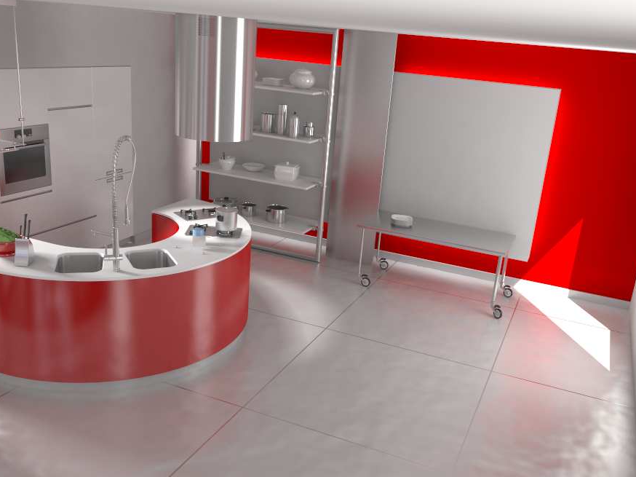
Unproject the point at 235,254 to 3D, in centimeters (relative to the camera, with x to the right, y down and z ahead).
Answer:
(-64, 13, 505)

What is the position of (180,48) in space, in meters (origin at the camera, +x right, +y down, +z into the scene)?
(-1.07, -1.48, 5.08)

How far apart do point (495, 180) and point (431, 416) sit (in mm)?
3080

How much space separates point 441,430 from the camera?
14.6 feet

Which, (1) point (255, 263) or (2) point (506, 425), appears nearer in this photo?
(2) point (506, 425)

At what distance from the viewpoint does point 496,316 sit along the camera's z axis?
637 cm

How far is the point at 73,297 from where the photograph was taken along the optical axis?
433 cm

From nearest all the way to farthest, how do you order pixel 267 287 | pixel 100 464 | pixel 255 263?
pixel 100 464 → pixel 267 287 → pixel 255 263

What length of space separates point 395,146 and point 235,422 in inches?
152

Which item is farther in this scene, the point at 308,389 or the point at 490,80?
the point at 490,80

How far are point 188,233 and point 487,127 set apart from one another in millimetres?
3328

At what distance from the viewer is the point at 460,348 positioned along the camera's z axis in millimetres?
5683

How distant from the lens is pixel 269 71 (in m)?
7.55

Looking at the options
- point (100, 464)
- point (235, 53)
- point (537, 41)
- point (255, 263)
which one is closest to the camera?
point (537, 41)

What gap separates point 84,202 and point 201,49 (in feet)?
8.70

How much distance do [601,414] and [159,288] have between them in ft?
11.1

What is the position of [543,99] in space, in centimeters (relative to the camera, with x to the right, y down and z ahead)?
(225, -138, 642)

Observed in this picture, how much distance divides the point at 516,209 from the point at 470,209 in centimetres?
48

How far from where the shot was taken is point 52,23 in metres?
6.03

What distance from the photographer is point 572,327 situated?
630 centimetres

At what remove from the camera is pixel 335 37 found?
677cm

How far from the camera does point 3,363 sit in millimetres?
4547

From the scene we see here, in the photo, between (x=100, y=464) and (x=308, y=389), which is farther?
(x=308, y=389)
